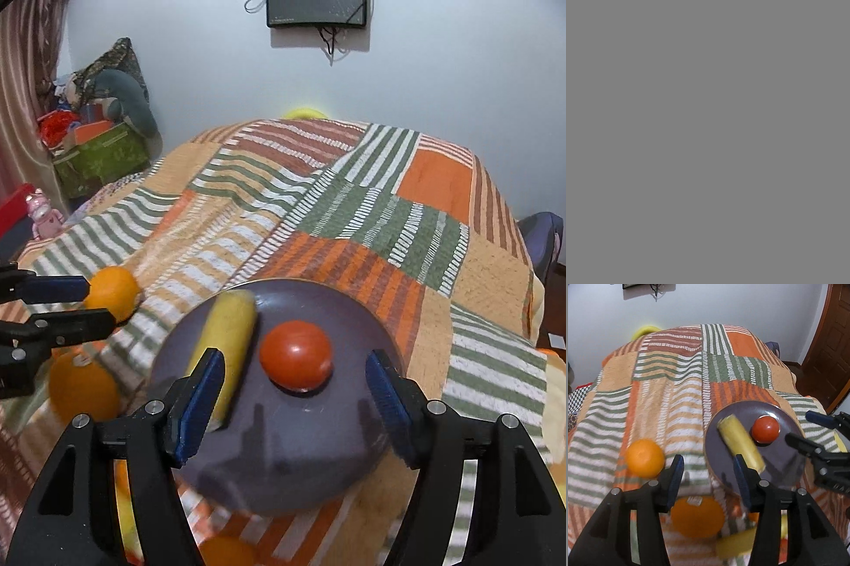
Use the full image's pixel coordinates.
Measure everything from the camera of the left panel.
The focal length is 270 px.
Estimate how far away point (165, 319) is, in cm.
22.9
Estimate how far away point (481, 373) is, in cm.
18.1
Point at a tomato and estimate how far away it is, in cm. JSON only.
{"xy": [296, 355], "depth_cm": 16.6}
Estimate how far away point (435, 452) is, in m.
0.05
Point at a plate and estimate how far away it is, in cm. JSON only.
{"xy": [345, 470], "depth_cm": 13.5}
